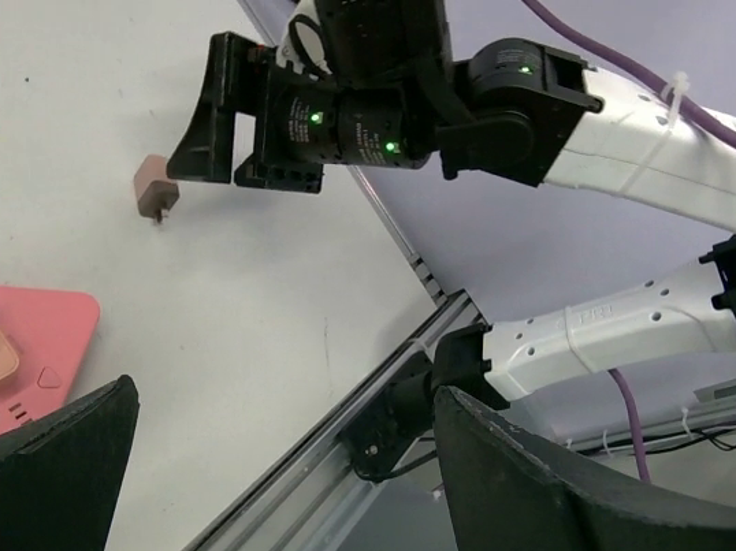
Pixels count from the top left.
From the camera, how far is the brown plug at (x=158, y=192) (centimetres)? 49.0 cm
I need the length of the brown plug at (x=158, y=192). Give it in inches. 2.3 in
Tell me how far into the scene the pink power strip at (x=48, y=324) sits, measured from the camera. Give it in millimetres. 379 mm
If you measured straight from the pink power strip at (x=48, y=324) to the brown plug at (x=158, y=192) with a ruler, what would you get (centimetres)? 17.2 cm
